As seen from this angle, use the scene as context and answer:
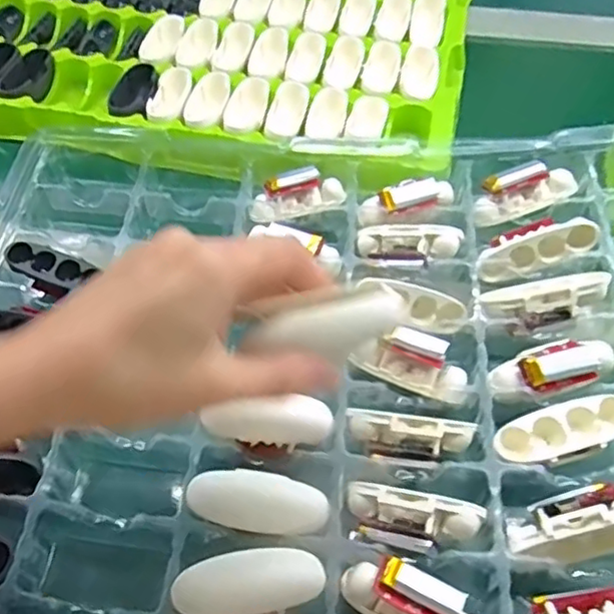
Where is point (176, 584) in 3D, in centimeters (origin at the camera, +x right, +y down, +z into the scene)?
(-5.7, 12.1, 26.0)

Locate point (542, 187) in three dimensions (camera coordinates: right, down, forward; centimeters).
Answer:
(14.5, -7.3, 43.0)

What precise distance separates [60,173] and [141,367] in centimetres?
30.6

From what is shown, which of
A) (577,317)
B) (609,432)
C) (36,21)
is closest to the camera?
(609,432)

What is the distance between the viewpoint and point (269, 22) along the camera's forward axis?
0.585 meters

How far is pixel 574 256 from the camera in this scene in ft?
1.282

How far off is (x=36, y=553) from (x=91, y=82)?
40.2 centimetres

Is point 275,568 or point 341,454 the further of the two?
point 341,454

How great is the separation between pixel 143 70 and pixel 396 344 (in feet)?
1.096

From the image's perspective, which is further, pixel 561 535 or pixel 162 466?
pixel 162 466

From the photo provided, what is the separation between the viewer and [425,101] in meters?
0.518

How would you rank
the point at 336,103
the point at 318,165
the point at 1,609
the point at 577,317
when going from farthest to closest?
1. the point at 336,103
2. the point at 318,165
3. the point at 577,317
4. the point at 1,609

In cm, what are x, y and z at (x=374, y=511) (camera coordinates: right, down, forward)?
(3.2, 10.0, 30.7)

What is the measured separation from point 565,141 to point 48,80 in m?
0.397

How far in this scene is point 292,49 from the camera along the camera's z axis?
0.562 m

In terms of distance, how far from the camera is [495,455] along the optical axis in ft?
1.013

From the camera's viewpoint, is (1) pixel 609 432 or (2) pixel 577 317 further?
(2) pixel 577 317

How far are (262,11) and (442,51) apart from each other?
16.4 centimetres

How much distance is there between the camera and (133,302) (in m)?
0.201

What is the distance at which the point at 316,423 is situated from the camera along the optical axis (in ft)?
1.064

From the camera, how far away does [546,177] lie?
16.87 inches

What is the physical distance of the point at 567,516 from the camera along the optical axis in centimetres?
28.9

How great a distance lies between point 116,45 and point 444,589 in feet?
1.729
